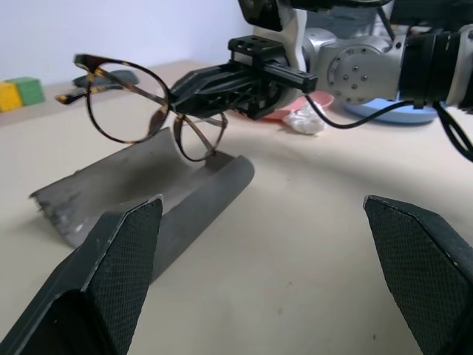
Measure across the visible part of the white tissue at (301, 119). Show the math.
Physical span ≈ 4.6 cm
Endpoints: (294, 111), (314, 134)
Span in pixels = √((314 − 294)² + (134 − 111)²) = 30 px
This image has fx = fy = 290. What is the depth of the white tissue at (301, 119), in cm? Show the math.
Distance from the camera = focal length × physical span ÷ span in pixels = 290 × 4.6 ÷ 30 = 44.5 cm
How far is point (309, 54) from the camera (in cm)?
26.8
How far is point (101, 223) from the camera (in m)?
0.07
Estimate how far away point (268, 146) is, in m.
0.39
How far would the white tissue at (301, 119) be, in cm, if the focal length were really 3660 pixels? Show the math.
Distance from the camera = focal length × physical span ÷ span in pixels = 3660 × 4.6 ÷ 30 = 561.2 cm
